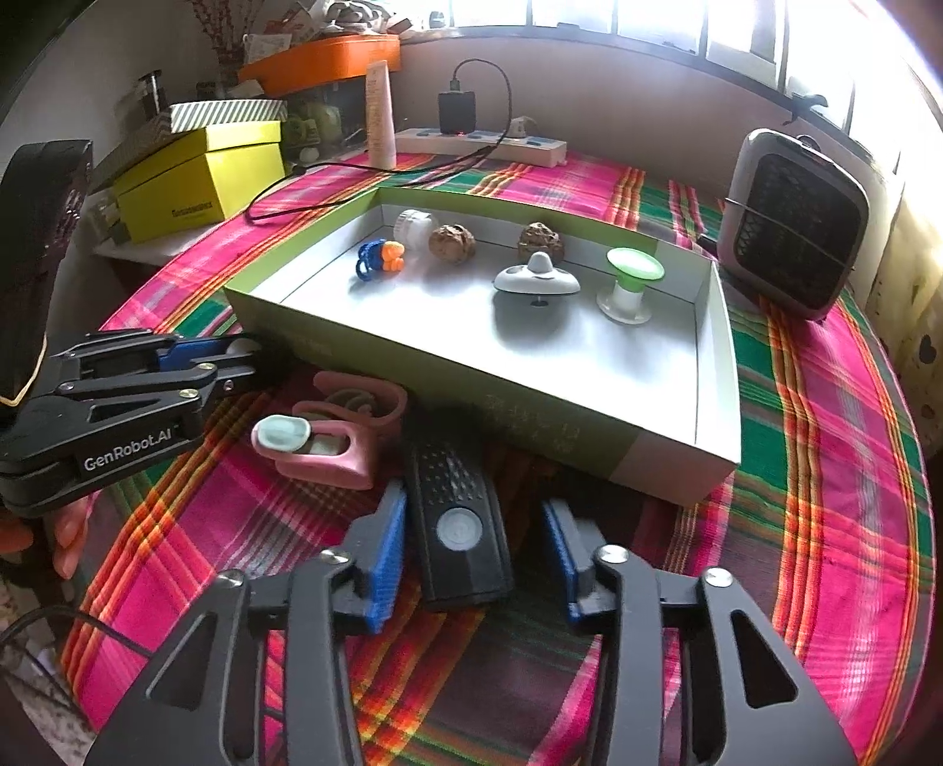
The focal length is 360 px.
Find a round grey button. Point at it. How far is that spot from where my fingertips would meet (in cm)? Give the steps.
Where the fingertips would meet: pixel (471, 495), depth ≈ 12.9 cm
Round grey button: pixel (460, 530), depth ≈ 9.8 cm
Forward = object depth - fingertip depth = 9.8 - 12.9 = -3.1 cm
Right of the fingertips ≈ -0.4 cm
Down from the fingertips ≈ 0.2 cm
Straight-line distance = √(forward² + right² + down²) = √((-3.1)² + (-0.4)² + 0.2²) = 3.1 cm
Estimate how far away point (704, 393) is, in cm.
14.1
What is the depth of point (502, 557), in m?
0.09
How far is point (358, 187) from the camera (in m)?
0.34
